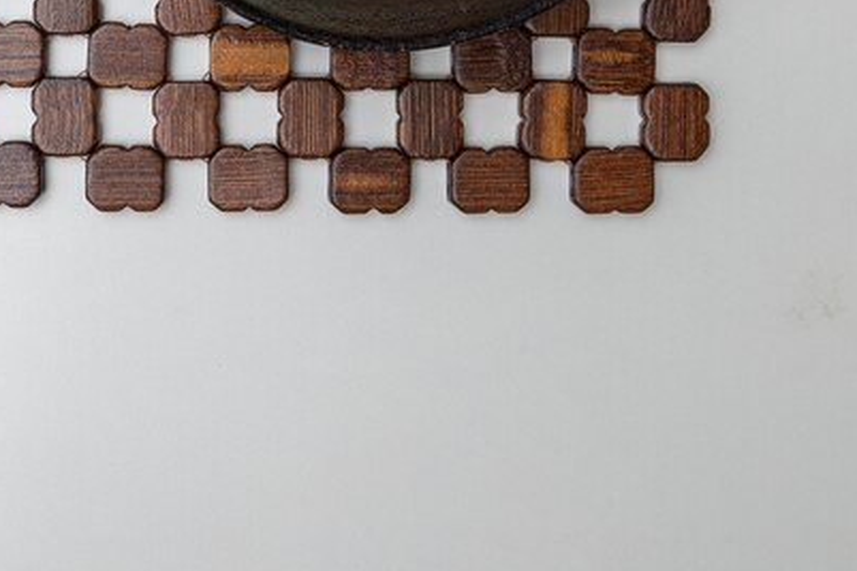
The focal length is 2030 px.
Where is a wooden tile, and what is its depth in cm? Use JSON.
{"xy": [370, 180], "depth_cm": 60.9}
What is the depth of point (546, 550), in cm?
62.0
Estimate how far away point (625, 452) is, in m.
0.619
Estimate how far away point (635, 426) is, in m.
0.619
